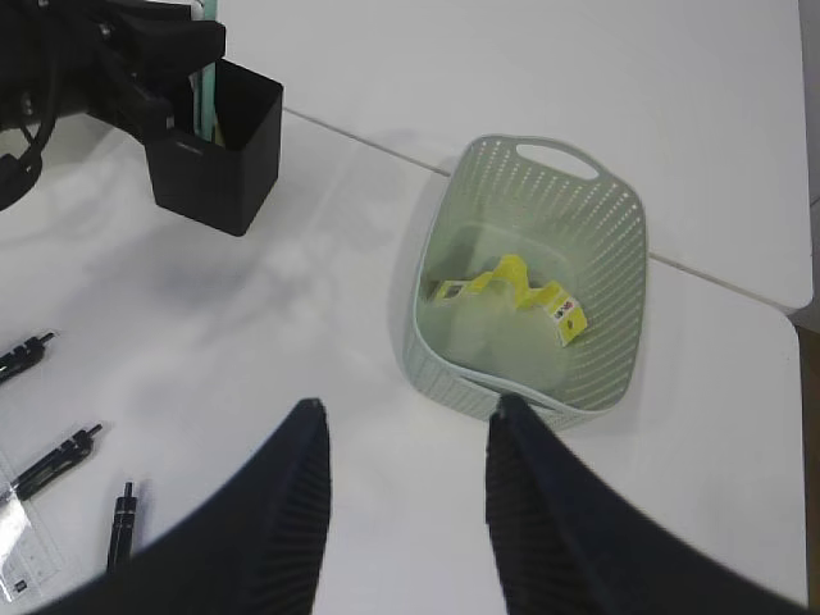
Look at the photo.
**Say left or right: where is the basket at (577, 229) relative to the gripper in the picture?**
right

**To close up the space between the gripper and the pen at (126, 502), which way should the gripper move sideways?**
left

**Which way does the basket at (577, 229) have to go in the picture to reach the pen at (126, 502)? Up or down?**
down

